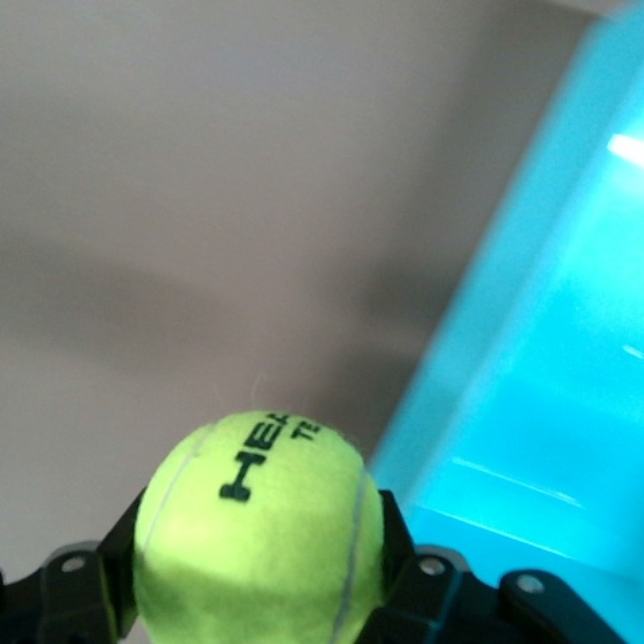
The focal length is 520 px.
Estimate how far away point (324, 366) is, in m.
0.316
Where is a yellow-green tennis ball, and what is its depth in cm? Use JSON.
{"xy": [258, 529], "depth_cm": 10.3}
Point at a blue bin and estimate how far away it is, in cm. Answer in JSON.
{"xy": [557, 442], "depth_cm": 33.1}
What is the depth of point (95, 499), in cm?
35.8
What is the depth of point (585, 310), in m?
0.300
